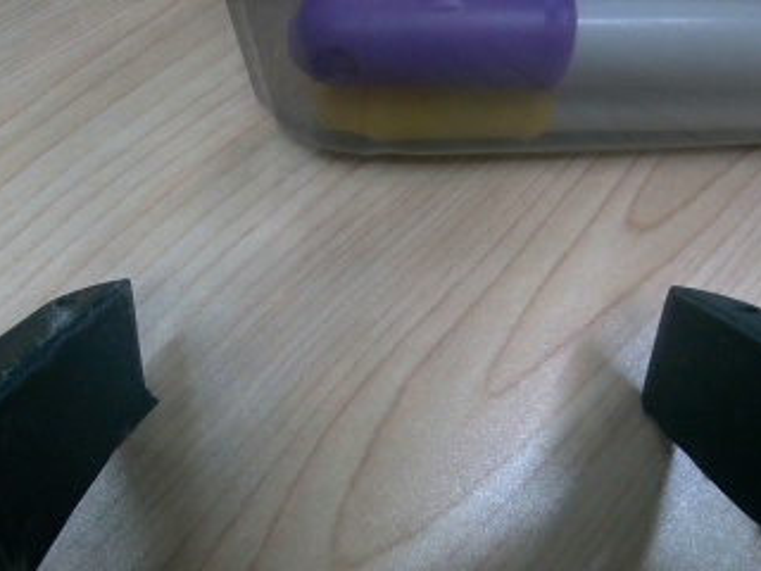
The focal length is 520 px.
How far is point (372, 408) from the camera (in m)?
0.097
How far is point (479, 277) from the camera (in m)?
0.108
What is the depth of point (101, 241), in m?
0.110
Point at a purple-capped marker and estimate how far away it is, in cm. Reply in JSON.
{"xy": [493, 44], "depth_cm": 8.8}
